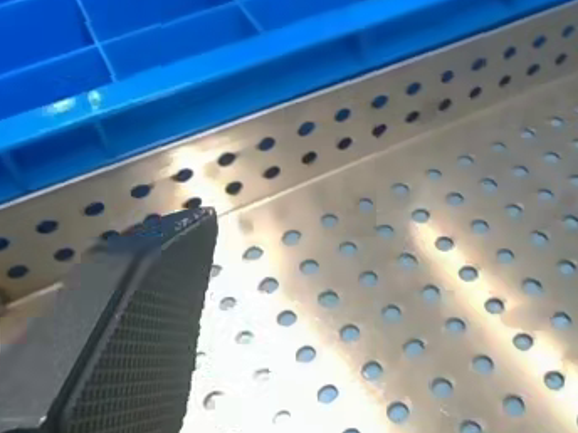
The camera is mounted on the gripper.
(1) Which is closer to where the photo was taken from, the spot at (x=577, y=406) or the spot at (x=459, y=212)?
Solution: The spot at (x=577, y=406).
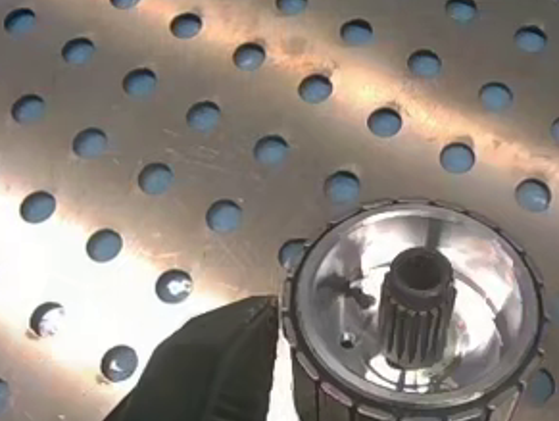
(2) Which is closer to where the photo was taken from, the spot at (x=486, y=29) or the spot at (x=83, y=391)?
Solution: The spot at (x=83, y=391).
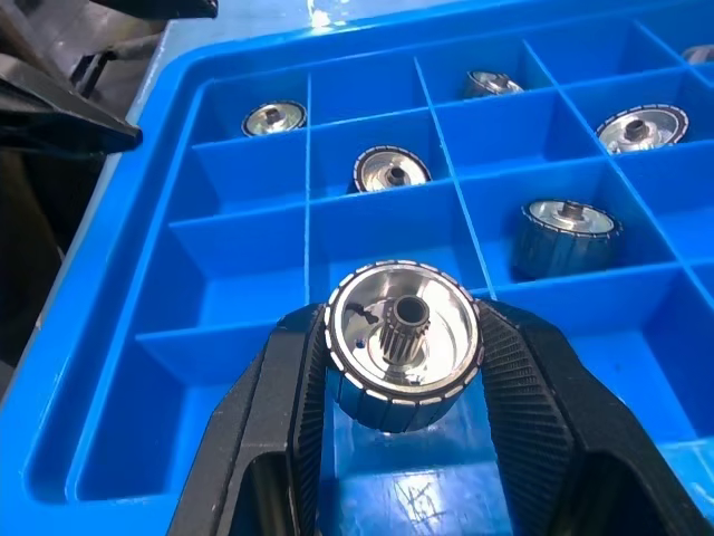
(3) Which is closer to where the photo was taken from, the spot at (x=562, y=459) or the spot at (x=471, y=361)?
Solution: The spot at (x=562, y=459).
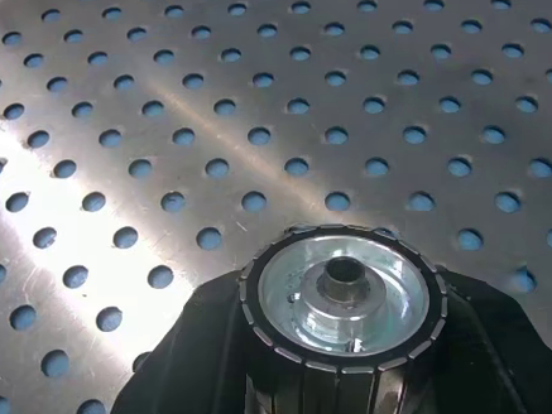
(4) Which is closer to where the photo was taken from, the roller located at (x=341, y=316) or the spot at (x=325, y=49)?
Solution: The roller located at (x=341, y=316).
